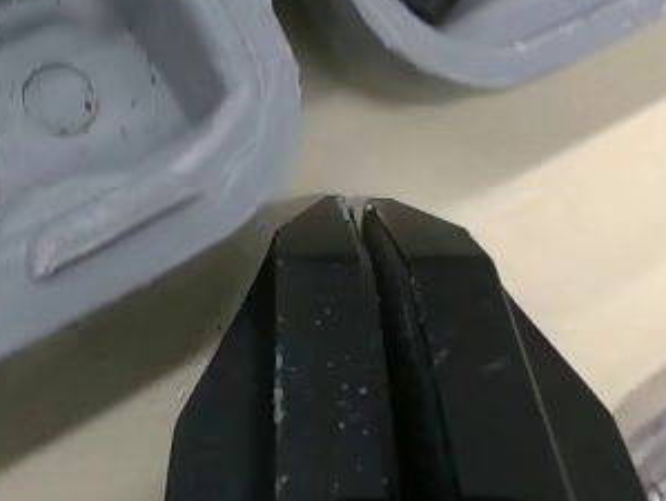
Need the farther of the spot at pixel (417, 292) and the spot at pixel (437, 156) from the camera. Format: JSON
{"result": "spot at pixel (437, 156)"}
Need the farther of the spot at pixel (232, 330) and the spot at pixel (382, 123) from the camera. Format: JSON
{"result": "spot at pixel (382, 123)"}
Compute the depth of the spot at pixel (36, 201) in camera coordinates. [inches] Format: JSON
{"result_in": 3.1}
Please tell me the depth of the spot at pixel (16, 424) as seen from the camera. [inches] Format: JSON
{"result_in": 3.4}
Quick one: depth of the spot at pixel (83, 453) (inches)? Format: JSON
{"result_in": 3.5}
